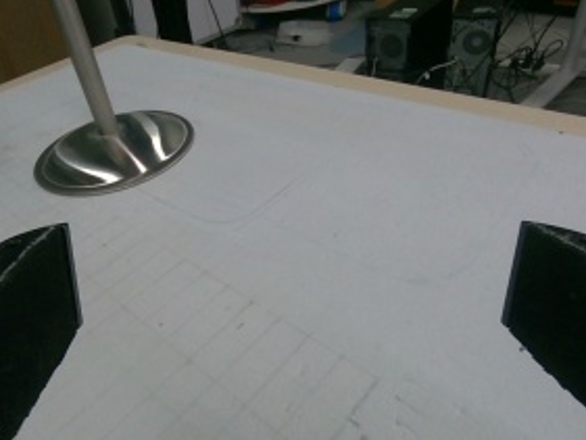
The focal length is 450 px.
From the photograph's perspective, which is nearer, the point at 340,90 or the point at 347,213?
the point at 347,213

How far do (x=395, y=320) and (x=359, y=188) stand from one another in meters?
0.116

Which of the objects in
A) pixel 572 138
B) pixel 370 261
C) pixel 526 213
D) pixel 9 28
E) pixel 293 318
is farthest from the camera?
pixel 9 28

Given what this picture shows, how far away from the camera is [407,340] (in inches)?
8.83

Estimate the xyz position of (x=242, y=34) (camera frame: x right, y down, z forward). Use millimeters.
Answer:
(-312, -1141, 2770)

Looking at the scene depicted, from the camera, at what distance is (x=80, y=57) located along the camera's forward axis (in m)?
0.344

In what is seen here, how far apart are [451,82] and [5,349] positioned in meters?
1.789

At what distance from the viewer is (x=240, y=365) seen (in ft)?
0.713

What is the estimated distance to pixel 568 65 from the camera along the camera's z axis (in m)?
1.717

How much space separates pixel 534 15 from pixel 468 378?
257.7 cm

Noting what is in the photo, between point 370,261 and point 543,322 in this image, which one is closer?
point 543,322

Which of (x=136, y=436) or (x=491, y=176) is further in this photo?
(x=491, y=176)

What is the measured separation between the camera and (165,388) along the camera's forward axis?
0.686 ft

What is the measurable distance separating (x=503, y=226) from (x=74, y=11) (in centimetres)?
33.3

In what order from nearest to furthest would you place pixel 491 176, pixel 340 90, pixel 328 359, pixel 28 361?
pixel 28 361 → pixel 328 359 → pixel 491 176 → pixel 340 90

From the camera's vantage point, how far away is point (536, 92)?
163.9 centimetres

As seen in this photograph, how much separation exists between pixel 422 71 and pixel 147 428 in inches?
66.45

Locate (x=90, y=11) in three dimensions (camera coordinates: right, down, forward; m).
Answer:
(-0.978, -1.012, 2.095)

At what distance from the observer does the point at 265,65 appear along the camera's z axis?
53.1 centimetres

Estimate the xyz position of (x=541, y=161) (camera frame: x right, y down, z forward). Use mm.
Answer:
(170, -40, 333)

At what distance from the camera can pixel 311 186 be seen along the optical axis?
0.331m

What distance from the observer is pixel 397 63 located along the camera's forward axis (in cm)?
163.6

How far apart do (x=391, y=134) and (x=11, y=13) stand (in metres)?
1.822
